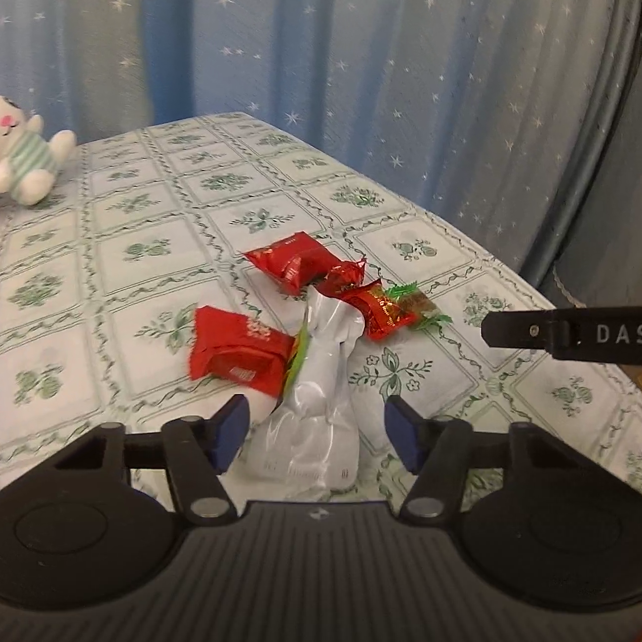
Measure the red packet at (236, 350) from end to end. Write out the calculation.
Real span ≈ 5.0 cm
Edges: (195, 341), (286, 361)
Span in the image = √((286 − 195)² + (361 − 341)²) = 93 px
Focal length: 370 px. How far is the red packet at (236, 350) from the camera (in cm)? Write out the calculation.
Depth = focal length × real span / span in the image = 370 × 5.0 / 93 = 19.9 cm
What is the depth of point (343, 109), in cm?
67.9
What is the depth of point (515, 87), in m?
0.75
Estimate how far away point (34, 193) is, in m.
0.29
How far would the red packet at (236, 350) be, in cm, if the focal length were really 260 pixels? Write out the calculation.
Depth = focal length × real span / span in the image = 260 × 5.0 / 93 = 14.0 cm
